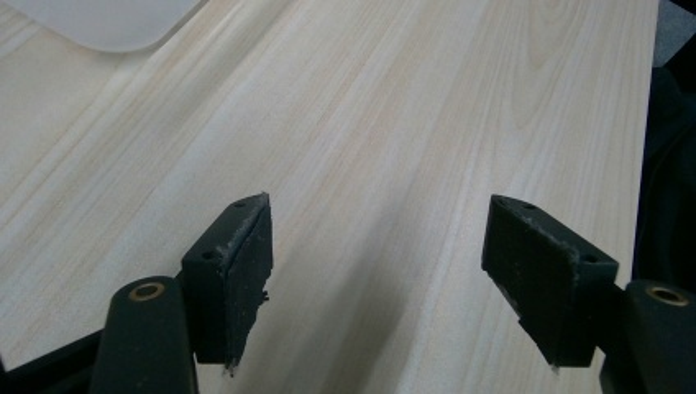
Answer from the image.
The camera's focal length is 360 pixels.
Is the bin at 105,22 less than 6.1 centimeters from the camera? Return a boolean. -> False
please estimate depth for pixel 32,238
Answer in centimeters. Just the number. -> 11.4
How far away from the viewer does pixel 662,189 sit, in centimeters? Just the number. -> 23.3
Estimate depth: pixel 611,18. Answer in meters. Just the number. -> 0.220
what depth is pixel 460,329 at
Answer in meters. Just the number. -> 0.134
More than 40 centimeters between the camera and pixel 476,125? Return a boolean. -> False
